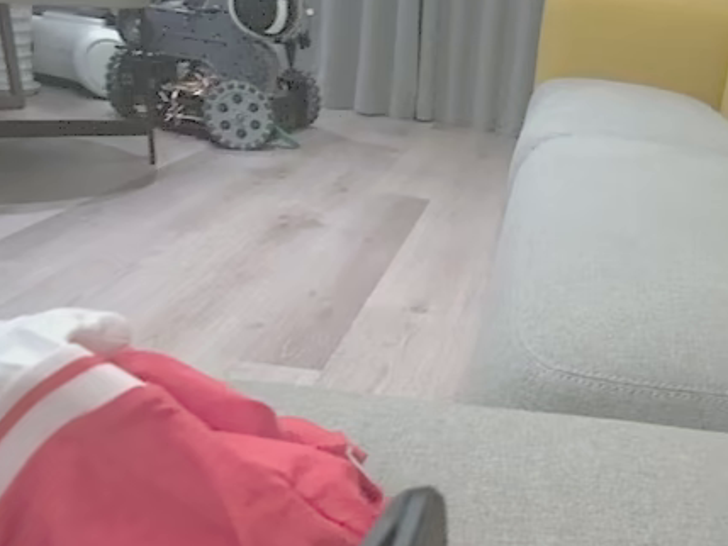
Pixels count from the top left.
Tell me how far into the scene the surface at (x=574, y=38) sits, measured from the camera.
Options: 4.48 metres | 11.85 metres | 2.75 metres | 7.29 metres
2.75 metres
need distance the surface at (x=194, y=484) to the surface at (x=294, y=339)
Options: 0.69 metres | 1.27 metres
1.27 metres
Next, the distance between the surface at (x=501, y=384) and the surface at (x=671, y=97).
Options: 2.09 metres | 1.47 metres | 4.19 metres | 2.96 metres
2.09 metres
